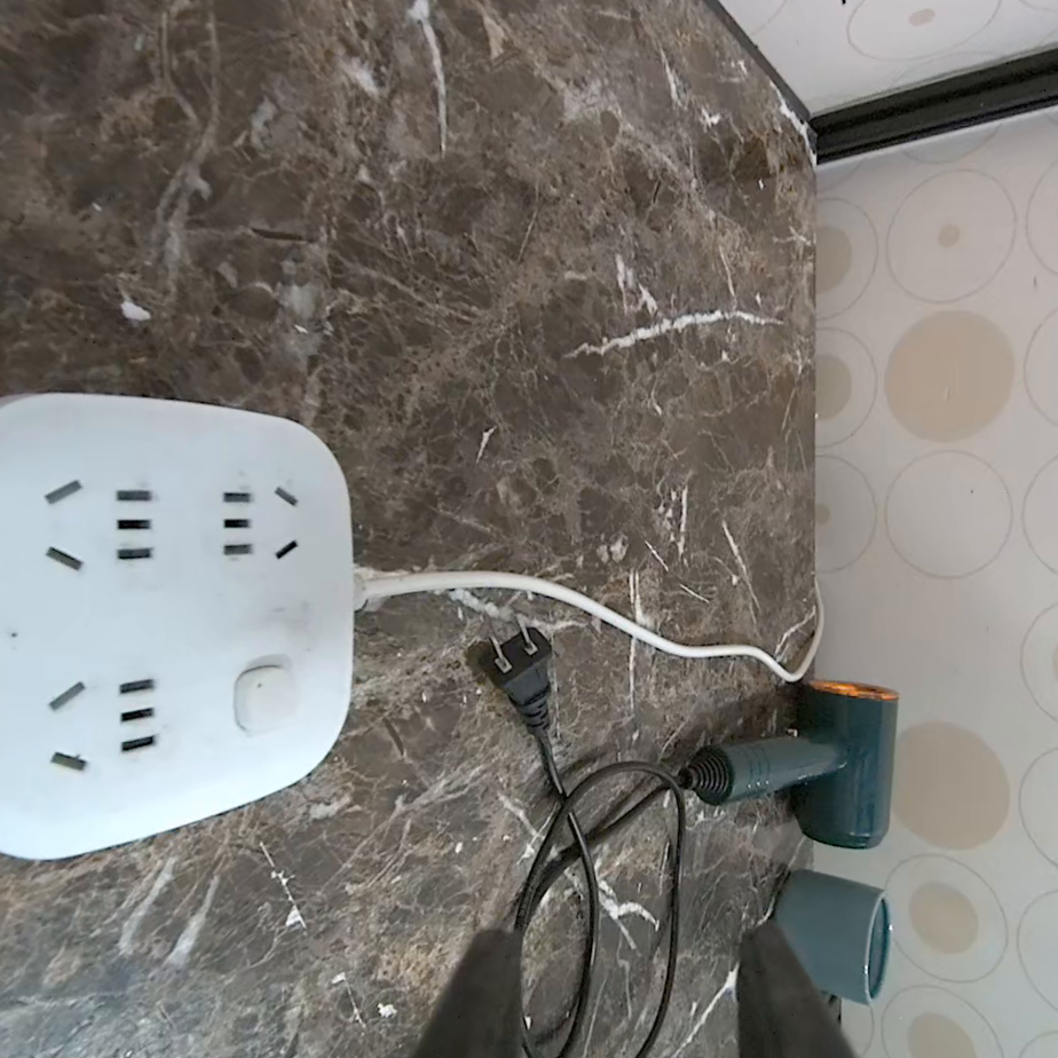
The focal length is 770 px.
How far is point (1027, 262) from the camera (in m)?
0.632
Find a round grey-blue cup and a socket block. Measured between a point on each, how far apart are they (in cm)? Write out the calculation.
Round grey-blue cup: pixel (835, 936), depth ≈ 56.5 cm
Socket block: pixel (121, 621), depth ≈ 17.7 cm
Gap across the image ≈ 37.4 cm
Depth gap = 56.5 − 17.7 = 38.8 cm
Total distance = √(gap across the image² + depth gap²) = √(37.4² + 38.8²) = 53.9 cm
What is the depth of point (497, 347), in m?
0.324
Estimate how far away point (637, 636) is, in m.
0.421
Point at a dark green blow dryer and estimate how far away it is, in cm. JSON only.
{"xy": [835, 768], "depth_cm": 57.1}
